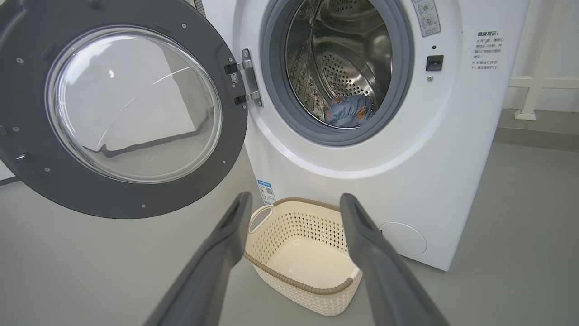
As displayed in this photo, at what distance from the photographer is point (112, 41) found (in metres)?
0.339

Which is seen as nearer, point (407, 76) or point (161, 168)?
point (407, 76)

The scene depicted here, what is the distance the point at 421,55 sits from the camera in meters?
0.314

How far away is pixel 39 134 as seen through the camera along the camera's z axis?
320 millimetres

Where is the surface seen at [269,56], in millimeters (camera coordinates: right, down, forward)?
(-39, -225, 475)

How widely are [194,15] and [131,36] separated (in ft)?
0.390

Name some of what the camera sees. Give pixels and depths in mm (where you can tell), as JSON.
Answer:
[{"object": "basket", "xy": [298, 280]}, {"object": "washing machine door", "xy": [40, 172], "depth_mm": 332}, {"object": "clothes", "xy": [348, 111], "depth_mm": 543}]

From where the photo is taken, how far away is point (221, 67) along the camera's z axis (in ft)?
1.534

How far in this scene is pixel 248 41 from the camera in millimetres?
481

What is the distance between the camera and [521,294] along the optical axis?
399 millimetres

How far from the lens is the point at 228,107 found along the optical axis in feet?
1.641

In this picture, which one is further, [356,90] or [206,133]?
[356,90]

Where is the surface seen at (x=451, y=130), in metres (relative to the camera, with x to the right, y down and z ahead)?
(0.240, -0.047, 0.322)

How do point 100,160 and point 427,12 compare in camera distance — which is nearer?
point 427,12

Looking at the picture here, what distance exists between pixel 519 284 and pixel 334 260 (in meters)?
0.372

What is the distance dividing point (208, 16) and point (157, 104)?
0.244m

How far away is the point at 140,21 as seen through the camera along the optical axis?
0.359 meters

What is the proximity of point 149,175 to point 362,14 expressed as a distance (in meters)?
0.643
